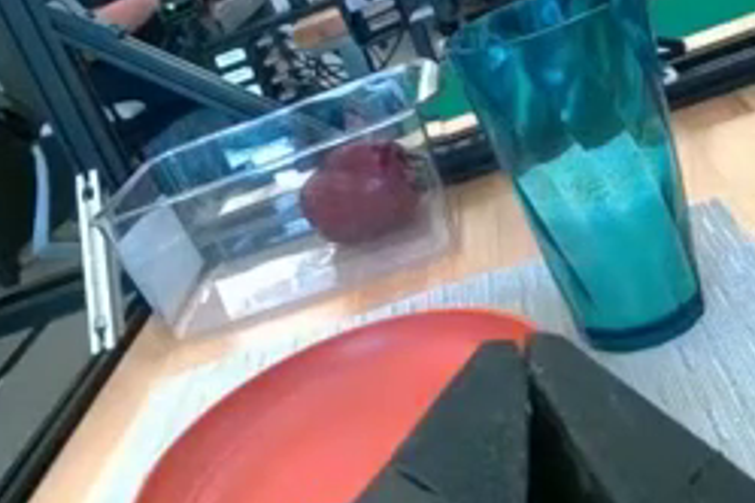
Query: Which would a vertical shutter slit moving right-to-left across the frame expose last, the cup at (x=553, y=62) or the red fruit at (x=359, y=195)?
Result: the red fruit
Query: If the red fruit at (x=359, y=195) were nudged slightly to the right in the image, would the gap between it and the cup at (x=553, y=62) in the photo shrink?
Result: yes
